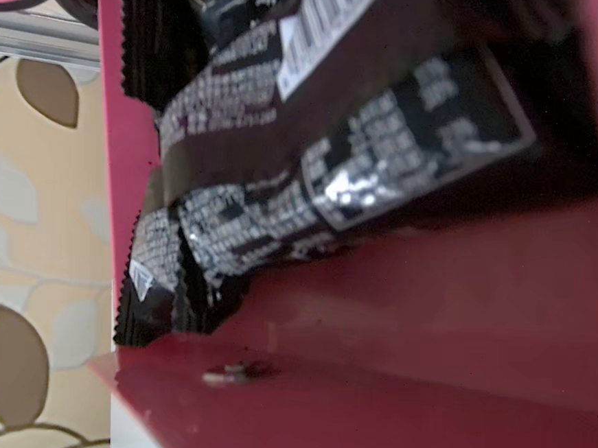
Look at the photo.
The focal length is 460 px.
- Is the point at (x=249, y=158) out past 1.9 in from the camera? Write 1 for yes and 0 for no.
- 1
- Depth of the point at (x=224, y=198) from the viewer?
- about 3.1 in
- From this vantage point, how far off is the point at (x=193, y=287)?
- about 3.8 in
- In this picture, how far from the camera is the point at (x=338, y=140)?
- about 2.4 in
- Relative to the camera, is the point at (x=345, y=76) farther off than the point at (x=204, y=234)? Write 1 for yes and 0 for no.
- 0
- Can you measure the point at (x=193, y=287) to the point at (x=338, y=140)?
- about 2.0 in
